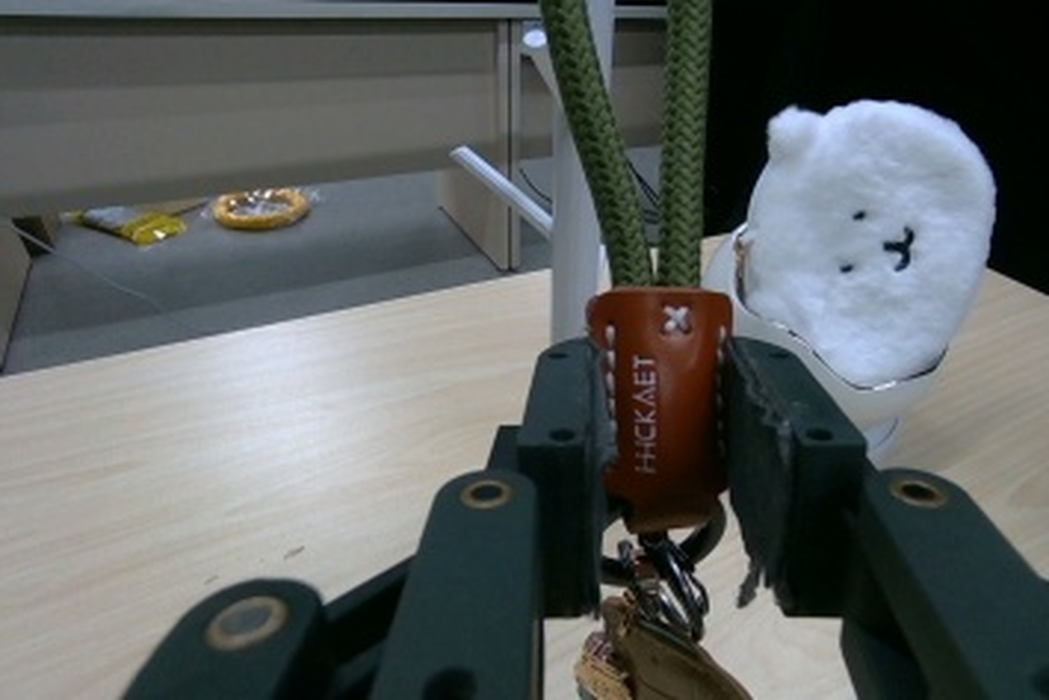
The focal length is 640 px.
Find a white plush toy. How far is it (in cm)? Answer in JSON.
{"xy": [870, 217], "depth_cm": 32.1}
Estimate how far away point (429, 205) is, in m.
2.244
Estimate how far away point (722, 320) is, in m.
0.106
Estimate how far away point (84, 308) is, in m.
1.553
